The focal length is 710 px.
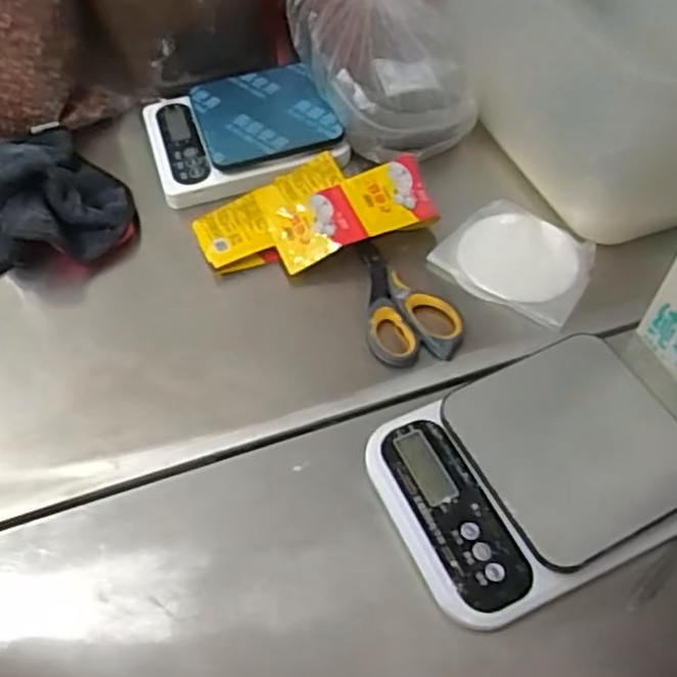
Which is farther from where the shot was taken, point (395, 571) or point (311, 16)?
point (311, 16)

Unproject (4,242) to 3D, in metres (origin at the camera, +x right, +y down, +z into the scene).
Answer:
(-0.278, -0.079, 0.594)

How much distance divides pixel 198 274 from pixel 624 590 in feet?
1.322

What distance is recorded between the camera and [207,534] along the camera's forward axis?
0.477 m

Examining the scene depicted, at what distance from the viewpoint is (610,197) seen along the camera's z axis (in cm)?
57.1

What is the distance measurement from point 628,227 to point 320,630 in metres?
0.396

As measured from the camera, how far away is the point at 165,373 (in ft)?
1.779

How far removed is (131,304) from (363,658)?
1.092 feet

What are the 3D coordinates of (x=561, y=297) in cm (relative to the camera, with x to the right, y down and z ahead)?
(17.5, -3.2, 56.0)

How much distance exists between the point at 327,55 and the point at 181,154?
159mm

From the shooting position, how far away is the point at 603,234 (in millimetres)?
596

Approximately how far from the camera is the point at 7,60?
2.035 ft

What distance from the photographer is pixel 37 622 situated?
0.447m

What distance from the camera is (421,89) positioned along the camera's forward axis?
0.631 meters

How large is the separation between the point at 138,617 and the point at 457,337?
11.52 inches

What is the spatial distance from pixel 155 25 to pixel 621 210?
0.464 meters

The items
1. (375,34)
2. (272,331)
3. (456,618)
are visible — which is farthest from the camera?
(375,34)

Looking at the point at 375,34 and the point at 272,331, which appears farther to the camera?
the point at 375,34

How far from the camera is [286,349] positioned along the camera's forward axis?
0.558m

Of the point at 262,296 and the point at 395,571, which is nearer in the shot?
the point at 395,571

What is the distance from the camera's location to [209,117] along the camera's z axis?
0.672m

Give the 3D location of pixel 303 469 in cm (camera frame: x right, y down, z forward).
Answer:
(-2.5, 9.2, 49.9)

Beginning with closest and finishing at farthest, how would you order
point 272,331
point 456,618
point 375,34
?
point 456,618 → point 272,331 → point 375,34
